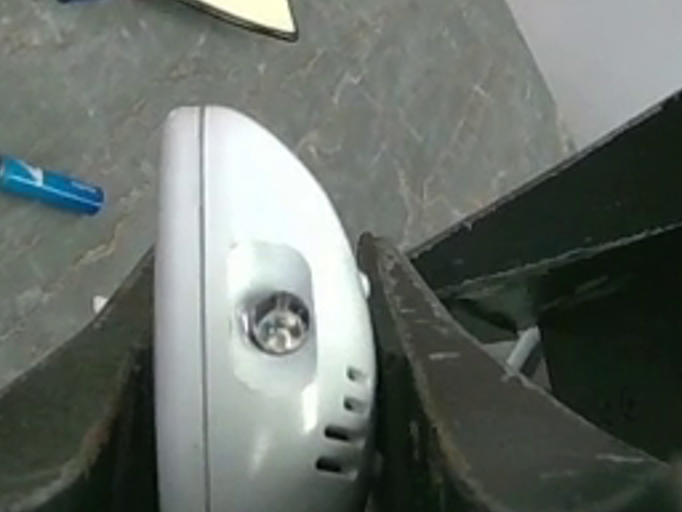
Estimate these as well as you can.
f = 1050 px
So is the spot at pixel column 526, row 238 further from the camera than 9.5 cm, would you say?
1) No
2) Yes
2
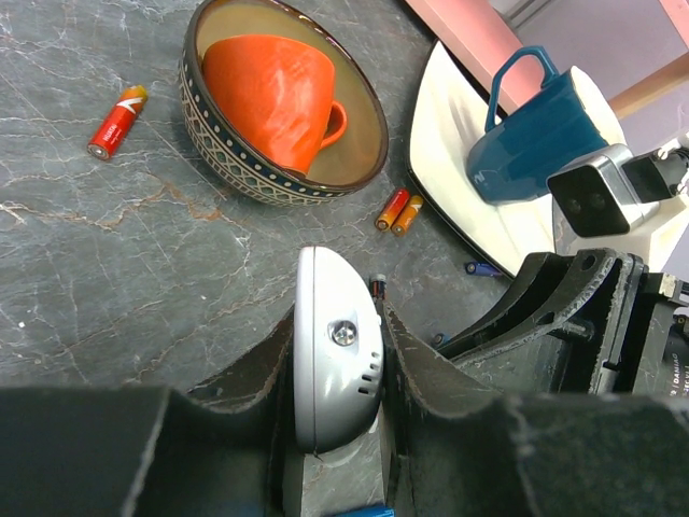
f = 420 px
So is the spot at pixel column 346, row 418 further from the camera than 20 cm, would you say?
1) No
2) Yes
1
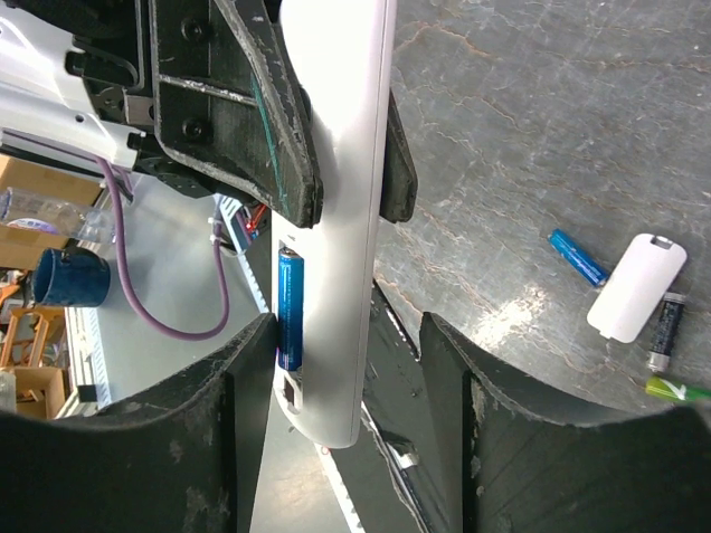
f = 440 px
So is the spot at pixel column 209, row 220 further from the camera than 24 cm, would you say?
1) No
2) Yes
2
